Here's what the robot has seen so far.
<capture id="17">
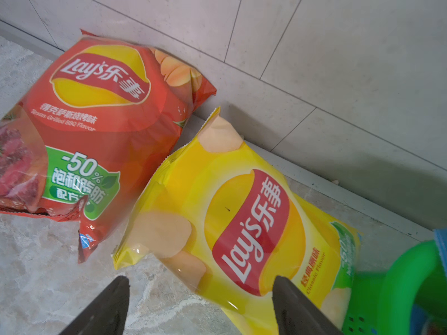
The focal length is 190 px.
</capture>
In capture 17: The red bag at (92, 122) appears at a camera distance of 131 millimetres.
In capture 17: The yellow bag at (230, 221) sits 135 millimetres from the camera.
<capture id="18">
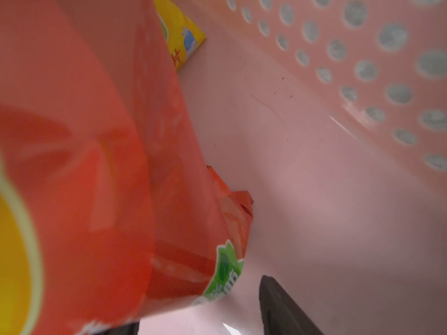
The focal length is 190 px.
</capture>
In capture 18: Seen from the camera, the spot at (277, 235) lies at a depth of 118 millimetres.
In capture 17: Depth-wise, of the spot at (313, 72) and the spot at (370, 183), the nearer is the spot at (313, 72).
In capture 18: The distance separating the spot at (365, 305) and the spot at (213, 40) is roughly 182 millimetres.
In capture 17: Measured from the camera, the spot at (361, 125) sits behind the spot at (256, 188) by 36 millimetres.
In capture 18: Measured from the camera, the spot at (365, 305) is 103 millimetres away.
